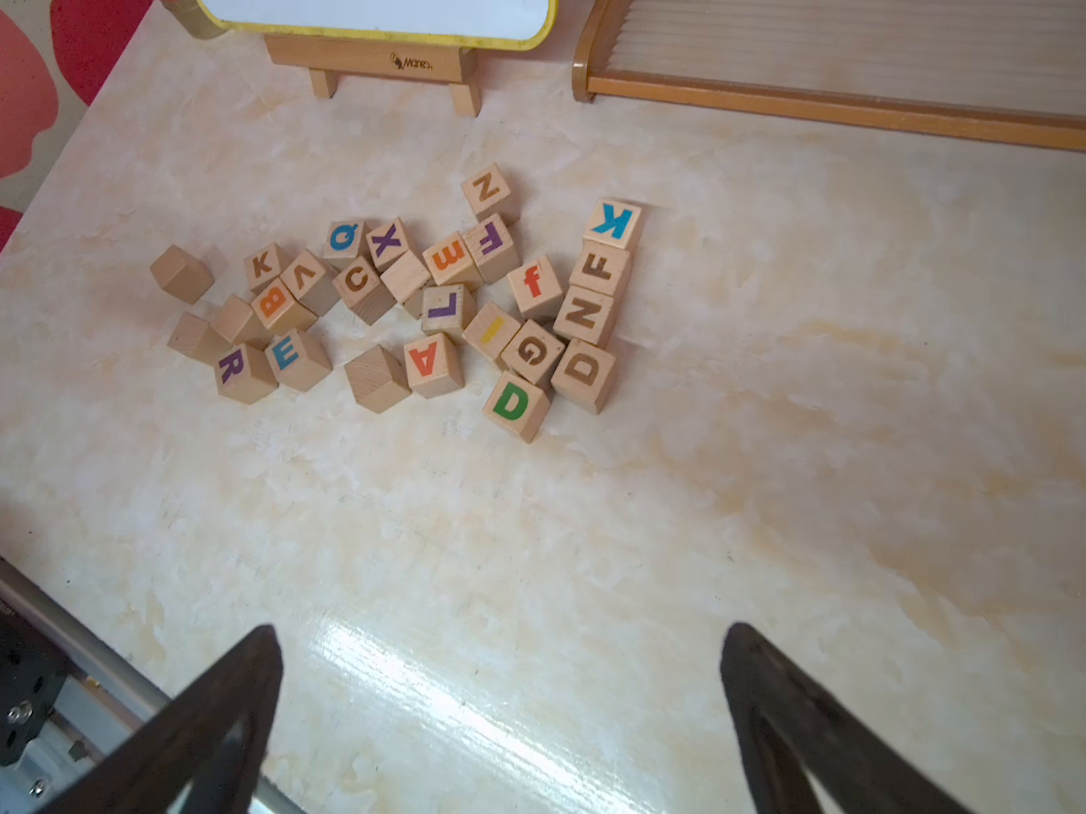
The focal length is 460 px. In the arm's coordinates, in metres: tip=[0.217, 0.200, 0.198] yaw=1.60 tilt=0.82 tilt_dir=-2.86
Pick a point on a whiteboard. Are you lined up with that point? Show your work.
Whiteboard: pixel (463, 29)
Spot straight below the gripper: (577, 597)
Error right in the picture ≈ -0.053 m
Error up in the picture ≈ 0.343 m
Picture right, in the arm's axes = (cos(yaw), sin(yaw)) = (cos(1.60), sin(1.60)) = (-0.029, 1.000)
Picture up, in the arm's axes = (-sin(yaw), cos(yaw)) = (-1.000, -0.029)
Move = error right × picture right + error up × picture up = -0.053 × (-0.029, 1.000) + 0.343 × (-1.000, -0.029) = (-0.341, -0.063) m
Goal = tip + move = (0.217, 0.200) + (-0.341, -0.063) = (-0.124, 0.137) m
Distance to move = √((-0.341)² + (-0.063)²) = 0.347 m
Lined up (within 0.02 m)? 0.347 ≥ 0.02, so no
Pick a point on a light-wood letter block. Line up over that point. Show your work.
Light-wood letter block: pixel (378, 380)
Spot straight below the gripper: (577, 597)
Error right in the picture ≈ -0.121 m
Error up in the picture ≈ 0.125 m
Picture right, in the arm's axes = (cos(yaw), sin(yaw)) = (cos(1.60), sin(1.60)) = (-0.029, 1.000)
Picture up, in the arm's axes = (-sin(yaw), cos(yaw)) = (-1.000, -0.029)
Move = error right × picture right + error up × picture up = -0.121 × (-0.029, 1.000) + 0.125 × (-1.000, -0.029) = (-0.121, -0.125) m
Goal = tip + move = (0.217, 0.200) + (-0.121, -0.125) = (0.096, 0.075) m
Distance to move = √((-0.121)² + (-0.125)²) = 0.174 m
Lined up to begin with (within 0.02 m)? 0.174 ≥ 0.02, so no
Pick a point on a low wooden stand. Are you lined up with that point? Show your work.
Low wooden stand: pixel (396, 60)
Spot straight below the gripper: (577, 597)
Error right in the picture ≈ -0.115 m
Error up in the picture ≈ 0.358 m
Picture right, in the arm's axes = (cos(yaw), sin(yaw)) = (cos(1.60), sin(1.60)) = (-0.029, 1.000)
Picture up, in the arm's axes = (-sin(yaw), cos(yaw)) = (-1.000, -0.029)
Move = error right × picture right + error up × picture up = -0.115 × (-0.029, 1.000) + 0.358 × (-1.000, -0.029) = (-0.355, -0.125) m
Goal = tip + move = (0.217, 0.200) + (-0.355, -0.125) = (-0.138, 0.075) m
Distance to move = √((-0.355)² + (-0.125)²) = 0.376 m
Lined up (within 0.02 m)? 0.376 ≥ 0.02, so no
